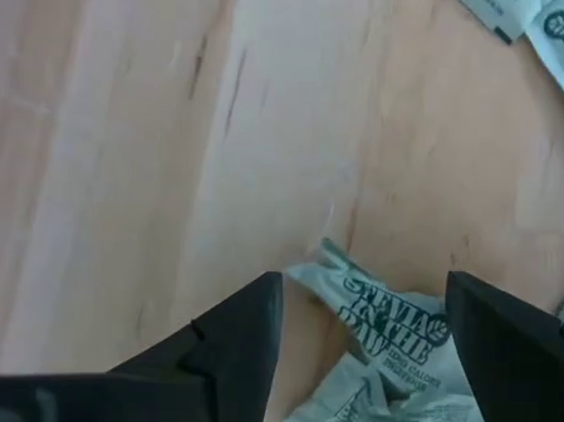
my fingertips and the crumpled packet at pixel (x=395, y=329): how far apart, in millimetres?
11 millimetres
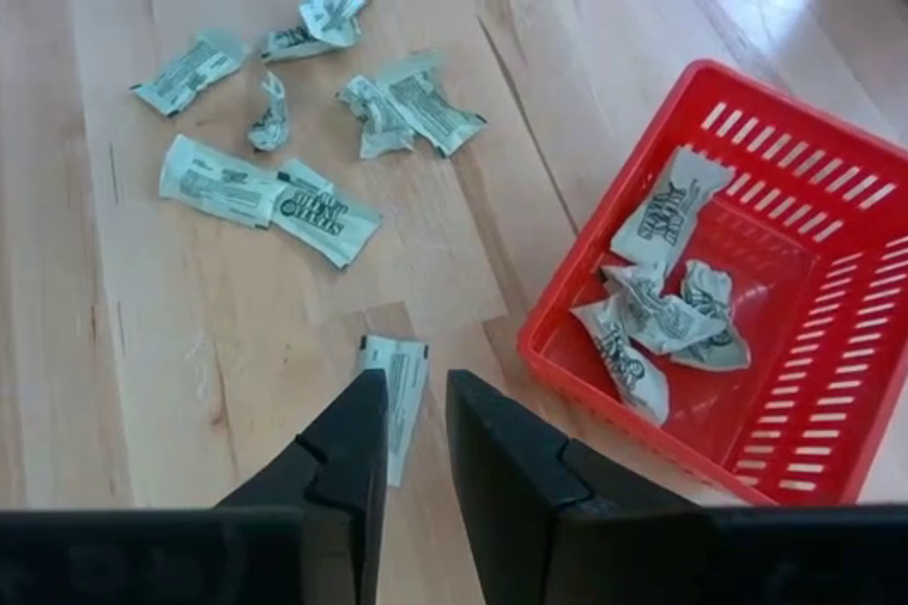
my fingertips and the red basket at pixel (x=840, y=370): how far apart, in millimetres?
189 millimetres
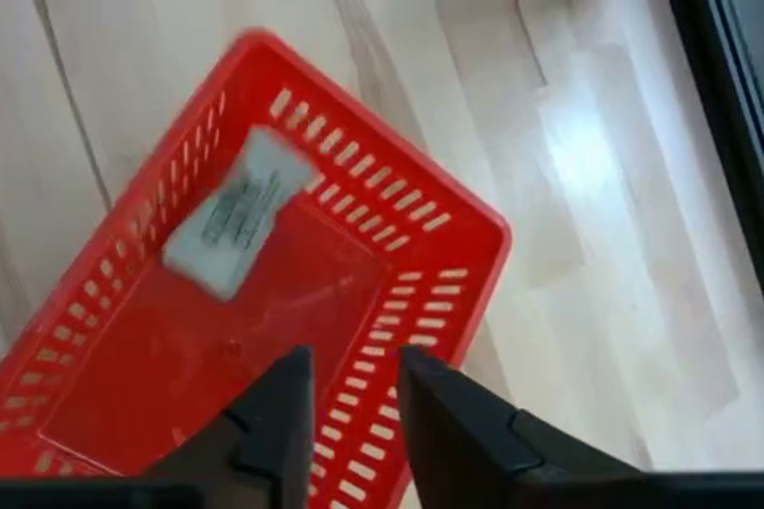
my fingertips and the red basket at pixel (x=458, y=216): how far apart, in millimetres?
95 millimetres
